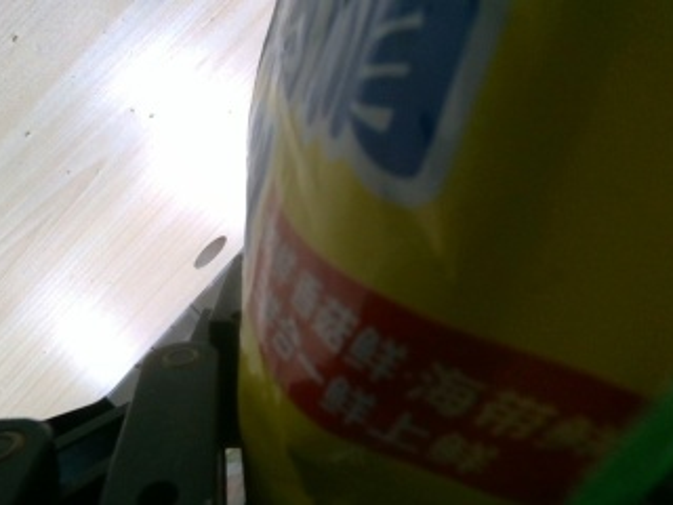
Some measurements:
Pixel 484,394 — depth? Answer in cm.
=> about 5.7 cm
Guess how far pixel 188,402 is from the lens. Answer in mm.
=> about 72 mm
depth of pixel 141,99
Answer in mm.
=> about 255 mm
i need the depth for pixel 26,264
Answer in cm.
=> about 28.7 cm
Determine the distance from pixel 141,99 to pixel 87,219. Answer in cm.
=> about 10.0 cm
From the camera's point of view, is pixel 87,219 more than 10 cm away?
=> yep
